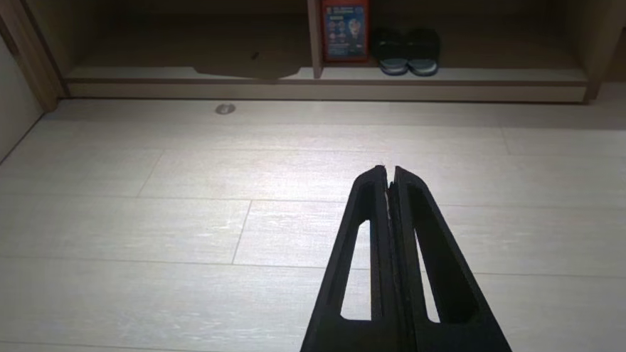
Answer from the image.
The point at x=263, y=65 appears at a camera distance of 147.1 centimeters.
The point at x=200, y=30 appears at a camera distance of 168.9 centimeters.
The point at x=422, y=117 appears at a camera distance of 132.4 centimeters.
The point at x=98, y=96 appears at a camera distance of 151.1 centimeters.
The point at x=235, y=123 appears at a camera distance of 136.6 centimeters.
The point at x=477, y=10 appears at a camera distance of 165.8 centimeters.
